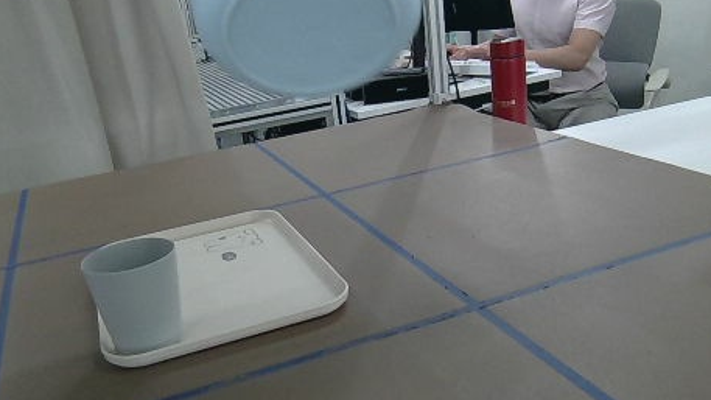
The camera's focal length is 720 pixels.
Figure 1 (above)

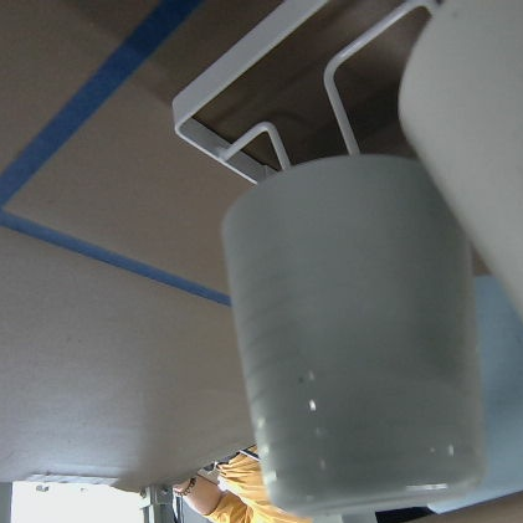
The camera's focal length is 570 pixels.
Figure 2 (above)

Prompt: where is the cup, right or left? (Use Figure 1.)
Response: left

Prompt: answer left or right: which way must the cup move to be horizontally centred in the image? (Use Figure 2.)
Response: left

